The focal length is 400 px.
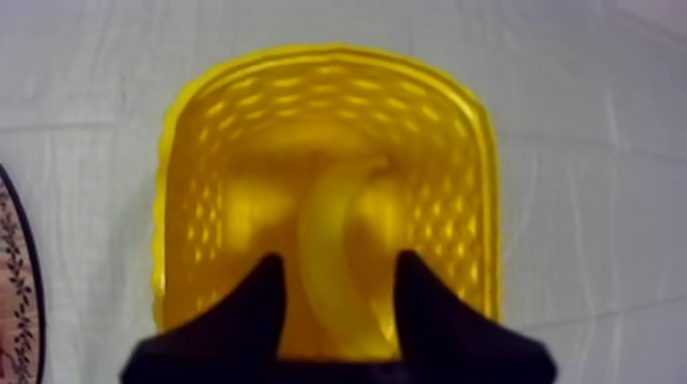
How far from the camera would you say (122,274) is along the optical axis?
264 millimetres

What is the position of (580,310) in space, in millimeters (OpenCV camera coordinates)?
(217, 114, 328)

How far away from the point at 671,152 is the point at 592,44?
0.173 m

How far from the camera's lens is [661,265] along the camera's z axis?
1.170ft

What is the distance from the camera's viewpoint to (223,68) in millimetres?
187

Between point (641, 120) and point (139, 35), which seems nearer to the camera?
point (139, 35)

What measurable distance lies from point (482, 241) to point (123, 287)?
0.259 m

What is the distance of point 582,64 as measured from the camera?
1.198 feet

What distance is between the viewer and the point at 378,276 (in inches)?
11.69

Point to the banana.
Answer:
(332, 230)

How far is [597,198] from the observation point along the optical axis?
1.138 feet

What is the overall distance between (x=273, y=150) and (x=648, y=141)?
417mm

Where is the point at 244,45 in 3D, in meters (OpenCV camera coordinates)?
(-0.091, -0.122, 0.302)

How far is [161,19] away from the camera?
0.292 m

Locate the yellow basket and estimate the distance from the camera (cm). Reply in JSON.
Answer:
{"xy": [306, 53], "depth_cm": 20.2}

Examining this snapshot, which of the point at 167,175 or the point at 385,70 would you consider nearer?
the point at 167,175

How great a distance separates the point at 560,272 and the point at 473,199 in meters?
0.170

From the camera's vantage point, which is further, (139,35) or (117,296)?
(139,35)

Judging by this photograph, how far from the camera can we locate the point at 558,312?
0.323 m
